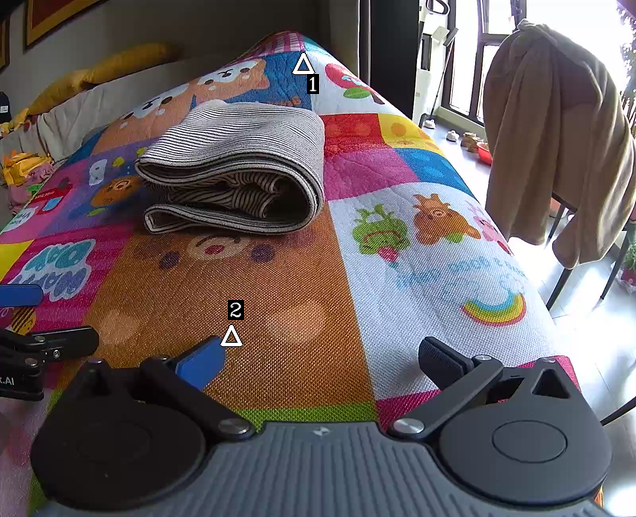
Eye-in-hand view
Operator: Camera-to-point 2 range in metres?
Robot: The distance between the camera and point 2 comes out to 0.163m.
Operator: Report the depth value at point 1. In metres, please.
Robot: In this image, the depth of point 1 is roughly 0.418m.
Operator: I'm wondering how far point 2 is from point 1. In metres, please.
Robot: A straight line from point 1 to point 2 would be 0.464m long.
